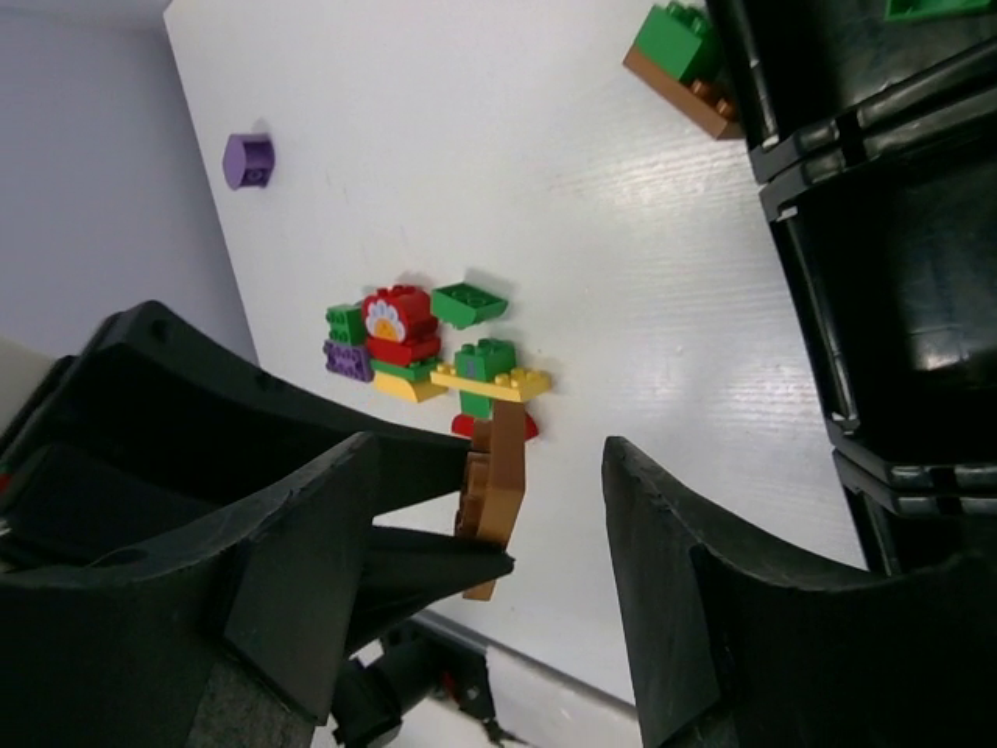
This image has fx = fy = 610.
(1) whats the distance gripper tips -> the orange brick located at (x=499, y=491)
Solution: 0.016 m
